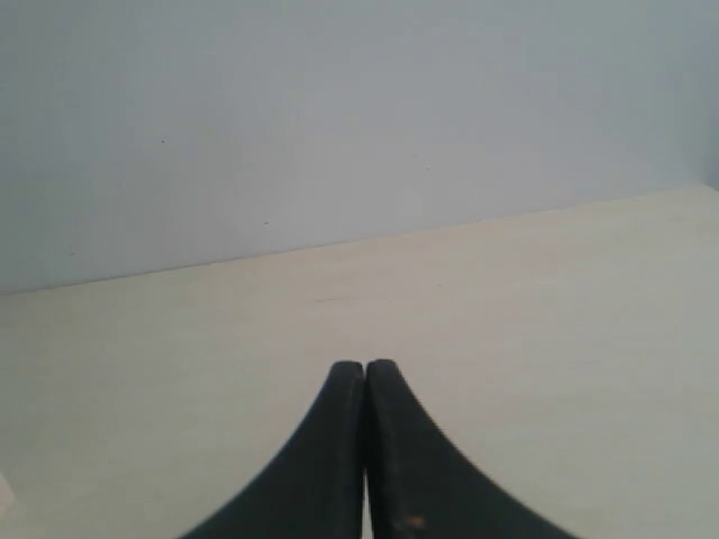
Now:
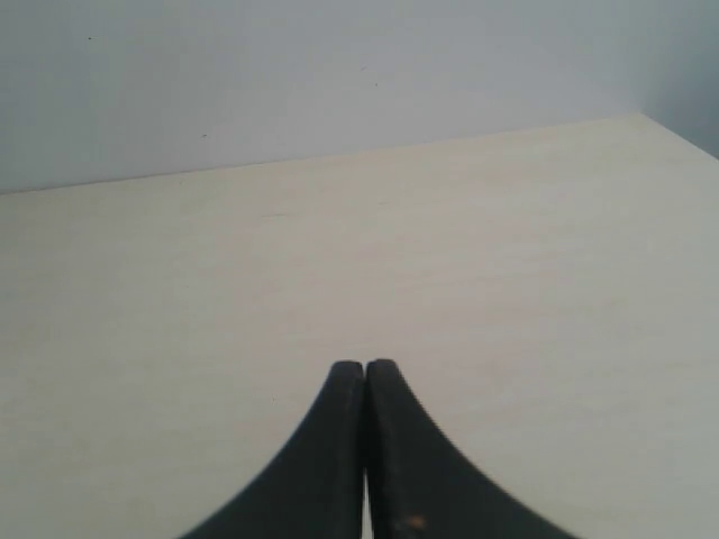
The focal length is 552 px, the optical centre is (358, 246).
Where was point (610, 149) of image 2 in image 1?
[673, 222]
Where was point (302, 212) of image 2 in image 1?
[360, 295]
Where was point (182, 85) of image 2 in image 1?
[245, 177]
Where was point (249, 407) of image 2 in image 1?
hidden
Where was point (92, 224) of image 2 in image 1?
[162, 310]
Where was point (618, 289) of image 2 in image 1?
[695, 375]
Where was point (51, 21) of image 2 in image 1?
[129, 127]
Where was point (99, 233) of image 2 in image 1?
[168, 319]
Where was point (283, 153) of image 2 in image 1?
[340, 235]
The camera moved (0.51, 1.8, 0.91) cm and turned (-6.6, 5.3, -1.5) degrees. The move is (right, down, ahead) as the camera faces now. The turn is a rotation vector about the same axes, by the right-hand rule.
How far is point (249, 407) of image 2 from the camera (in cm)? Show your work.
Match in image 1: hidden, so can't triangulate
Depth by eye ~ 35.1 cm
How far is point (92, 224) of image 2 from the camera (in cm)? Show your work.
Match in image 1: (162, 310)
Lens distortion: small
Without the rotation = (162, 310) rotated by (6.6, -5.3, 1.5) degrees = (103, 241)
Disparity in y = 241 - 224 = 17 px
Pixels from centre = 241 - 246 = -5 px
Depth = (focal length * move down - pixels from centre * move ahead) / disparity = (552 * 1.8 - (-5) * 0.91) / 17 = (993.6 - (-4.55)) / 17 = 998.15 / 17 = 58.7 cm
